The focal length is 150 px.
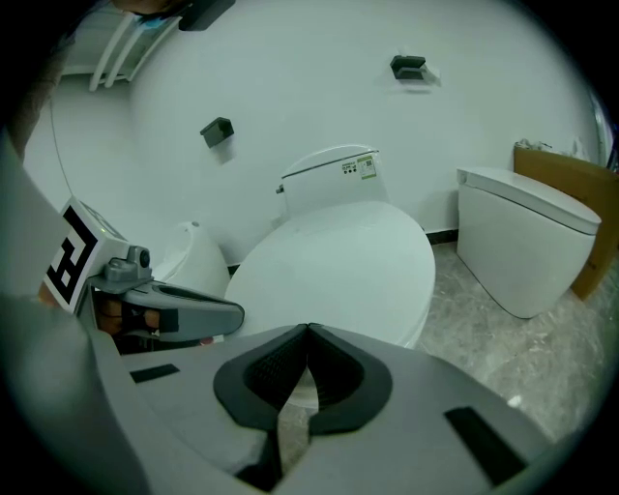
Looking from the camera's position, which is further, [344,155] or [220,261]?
[220,261]

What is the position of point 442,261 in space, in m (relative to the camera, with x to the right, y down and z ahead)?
(0.780, 0.073, 0.684)

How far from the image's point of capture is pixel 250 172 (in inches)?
31.91

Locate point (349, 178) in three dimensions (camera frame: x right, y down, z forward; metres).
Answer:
(0.135, -0.240, 0.458)

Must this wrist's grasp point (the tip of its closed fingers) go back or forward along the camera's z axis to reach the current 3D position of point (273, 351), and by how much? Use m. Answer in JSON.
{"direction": "back", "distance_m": 0.036}

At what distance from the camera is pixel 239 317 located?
12.8 centimetres

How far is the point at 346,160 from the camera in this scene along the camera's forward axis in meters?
0.436

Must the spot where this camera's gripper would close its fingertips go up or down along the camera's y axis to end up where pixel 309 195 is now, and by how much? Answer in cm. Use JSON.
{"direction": "up", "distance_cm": 25.1}

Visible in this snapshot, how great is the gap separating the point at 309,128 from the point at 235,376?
35.63 inches

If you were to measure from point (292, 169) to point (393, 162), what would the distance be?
0.551 meters

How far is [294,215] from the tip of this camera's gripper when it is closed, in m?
0.503

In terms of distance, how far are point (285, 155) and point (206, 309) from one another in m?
0.853

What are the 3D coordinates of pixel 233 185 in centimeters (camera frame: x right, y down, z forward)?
(-51.2, -42.9, 86.8)

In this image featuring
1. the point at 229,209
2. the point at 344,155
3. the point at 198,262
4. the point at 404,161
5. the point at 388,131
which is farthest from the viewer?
the point at 229,209

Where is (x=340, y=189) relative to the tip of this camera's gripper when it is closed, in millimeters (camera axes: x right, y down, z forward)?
(115, -263, 375)

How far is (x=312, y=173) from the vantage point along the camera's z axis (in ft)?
1.595

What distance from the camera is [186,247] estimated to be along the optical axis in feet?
2.558

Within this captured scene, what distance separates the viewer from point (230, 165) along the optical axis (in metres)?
0.802

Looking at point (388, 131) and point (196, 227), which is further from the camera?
point (196, 227)

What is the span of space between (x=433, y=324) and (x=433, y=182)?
74.6 centimetres

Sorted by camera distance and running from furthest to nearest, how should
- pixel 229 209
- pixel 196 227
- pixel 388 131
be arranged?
pixel 229 209, pixel 196 227, pixel 388 131

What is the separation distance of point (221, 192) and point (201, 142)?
39.5 centimetres

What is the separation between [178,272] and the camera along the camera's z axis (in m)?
0.608

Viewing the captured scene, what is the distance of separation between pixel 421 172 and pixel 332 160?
0.575 m

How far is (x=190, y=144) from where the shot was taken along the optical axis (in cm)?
74.6

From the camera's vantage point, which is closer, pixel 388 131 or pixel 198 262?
pixel 388 131

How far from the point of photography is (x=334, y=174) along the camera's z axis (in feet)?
1.540
